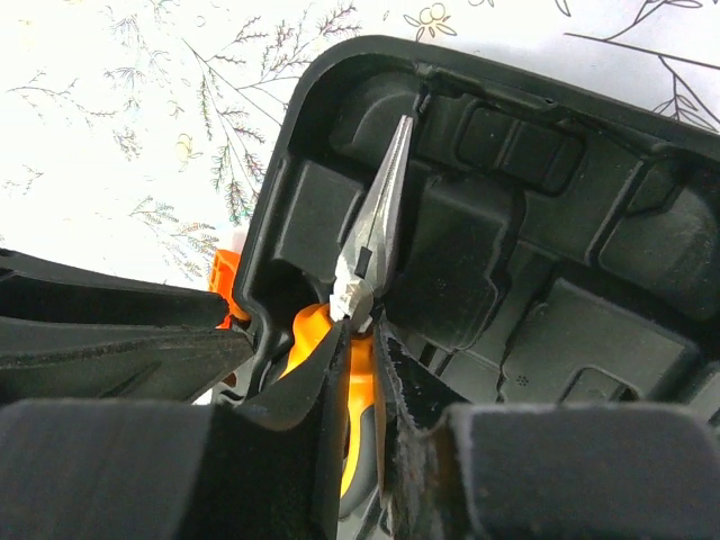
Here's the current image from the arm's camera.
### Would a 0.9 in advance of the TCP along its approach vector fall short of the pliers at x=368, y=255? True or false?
False.

